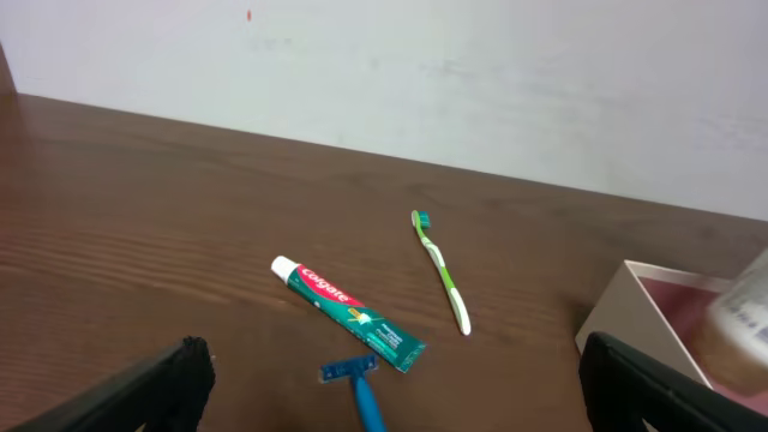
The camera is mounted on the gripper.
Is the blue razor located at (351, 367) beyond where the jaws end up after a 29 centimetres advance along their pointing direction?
No
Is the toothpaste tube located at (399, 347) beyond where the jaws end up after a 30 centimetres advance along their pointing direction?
No
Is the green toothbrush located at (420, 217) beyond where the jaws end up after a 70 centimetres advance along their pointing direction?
No
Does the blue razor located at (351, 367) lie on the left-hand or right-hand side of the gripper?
Left
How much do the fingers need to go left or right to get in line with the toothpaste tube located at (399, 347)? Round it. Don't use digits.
Right by one centimetre
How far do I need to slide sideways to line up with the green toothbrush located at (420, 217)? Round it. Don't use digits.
Right by four centimetres
